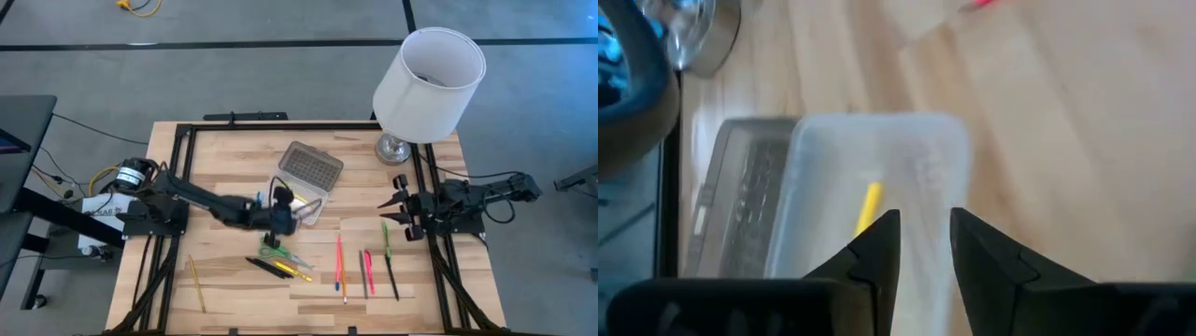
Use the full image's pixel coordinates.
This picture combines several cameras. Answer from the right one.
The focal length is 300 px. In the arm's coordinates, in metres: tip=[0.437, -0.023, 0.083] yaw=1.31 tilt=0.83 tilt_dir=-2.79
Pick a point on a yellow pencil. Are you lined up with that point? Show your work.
Yellow pencil: pixel (869, 207)
Spot straight below the gripper: (994, 239)
Gap right in the picture: about -0.081 m
Gap up in the picture: about 0.025 m
Picture right, in the arm's axes = (cos(yaw), sin(yaw)) = (cos(1.31), sin(1.31)) = (0.258, 0.966)
Picture up, in the arm's axes = (-sin(yaw), cos(yaw)) = (-0.966, 0.258)
Move = gap right * picture right + gap up * picture up = -0.081 * (0.258, 0.966) + 0.025 * (-0.966, 0.258) = (-0.045, -0.072) m
Goal = tip + move = (0.437, -0.023) + (-0.045, -0.072) = (0.392, -0.095) m
Distance to move = sqrt((-0.045)^2 + (-0.072)^2) = 0.085 m
Lined up (within 0.02 m)? 0.085 >= 0.02, so no
